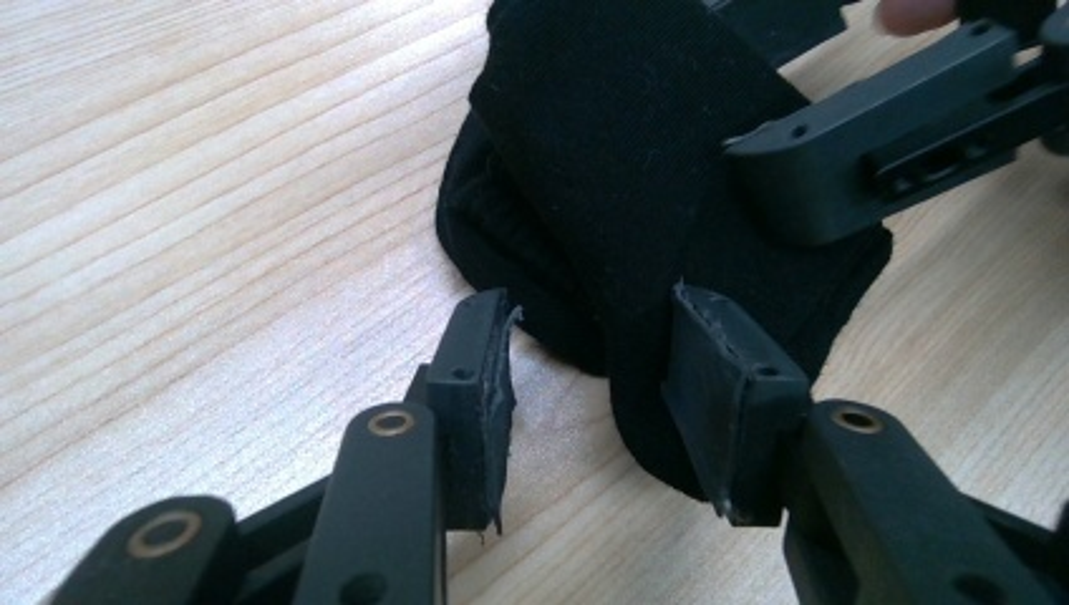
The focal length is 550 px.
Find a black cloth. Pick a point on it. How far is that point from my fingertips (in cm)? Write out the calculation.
Where the fingertips would meet: pixel (581, 339), depth ≈ 11.4 cm
Black cloth: pixel (591, 202), depth ≈ 9.3 cm
Ahead = object depth - fingertip depth = 9.3 - 11.4 = -2.1 cm
Right of the fingertips ≈ 0.0 cm
Down from the fingertips ≈ -2.4 cm
Distance = sqrt(ahead^2 + right^2 + down^2) = sqrt((-2.1)^2 + 0.0^2 + (-2.4)^2) = 3.2 cm
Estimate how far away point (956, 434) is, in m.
0.128
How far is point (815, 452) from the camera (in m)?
0.061
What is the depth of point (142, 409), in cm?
11.5
